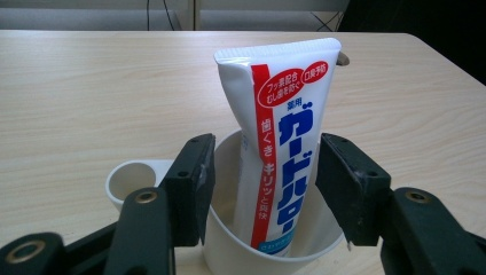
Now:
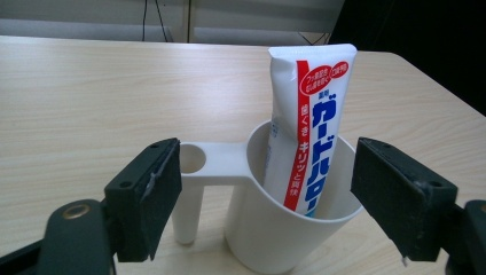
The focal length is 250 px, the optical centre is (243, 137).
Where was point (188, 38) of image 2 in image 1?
[194, 22]
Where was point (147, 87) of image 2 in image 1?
[132, 82]
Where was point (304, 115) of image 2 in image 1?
[266, 131]
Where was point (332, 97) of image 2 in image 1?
[308, 107]
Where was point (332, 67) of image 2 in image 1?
[305, 69]
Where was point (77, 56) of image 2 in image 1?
[61, 50]
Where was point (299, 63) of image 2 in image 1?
[255, 69]
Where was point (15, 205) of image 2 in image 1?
out of view
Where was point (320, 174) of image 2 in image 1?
[295, 195]
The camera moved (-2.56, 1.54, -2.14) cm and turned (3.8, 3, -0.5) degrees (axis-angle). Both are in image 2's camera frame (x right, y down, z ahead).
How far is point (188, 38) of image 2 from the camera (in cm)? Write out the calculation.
Same point in image 1: (194, 22)
Lens distortion: small
Corrected for the turn = (194, 22) rotated by (-3.8, -3, 0.5) degrees = (183, 40)
Disparity in x = 183 - 188 = -5 px, too small to triangulate
Estimated depth ≈ 136.4 cm
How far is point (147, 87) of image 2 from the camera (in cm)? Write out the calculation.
Same point in image 1: (132, 82)
Lens distortion: small
Corrected for the turn = (132, 82) rotated by (-3.8, -3, 0.5) degrees = (118, 97)
Disparity in x = 118 - 147 = -29 px
Pixels from centre = 118 - 243 = -125 px
Depth = (focal length · move right - pixels from centre · move ahead) / disparity = (250 · (-2.56) - (-125) · (-2.14)) / (-29) = (-640 - 267.5) / (-29) = -907.5 / (-29) = 31.3 cm
